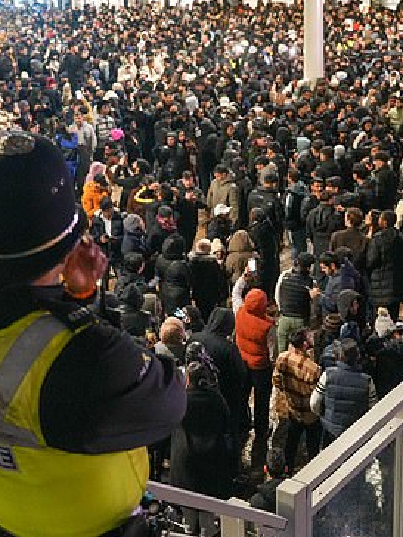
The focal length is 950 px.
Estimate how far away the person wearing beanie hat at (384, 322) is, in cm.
752.3
